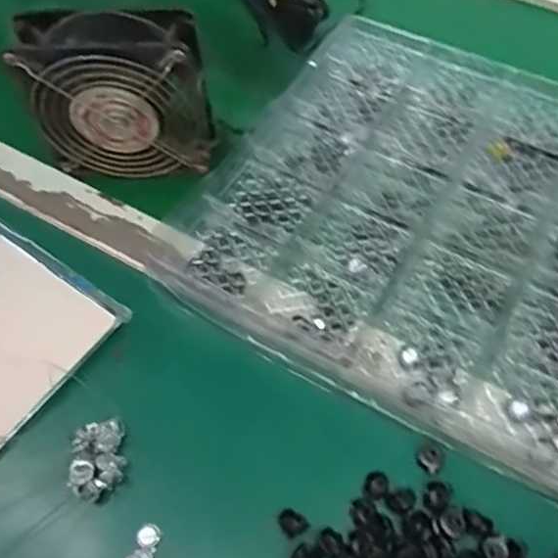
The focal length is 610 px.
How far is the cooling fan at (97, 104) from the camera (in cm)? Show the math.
Endpoints: (2, 59), (201, 59)
Physical size ≈ 14.0 cm
Apparent size = 201 − 2 = 199 px
Depth = focal length × physical size ÷ apparent size = 610 × 14.0 ÷ 199 = 42.9 cm
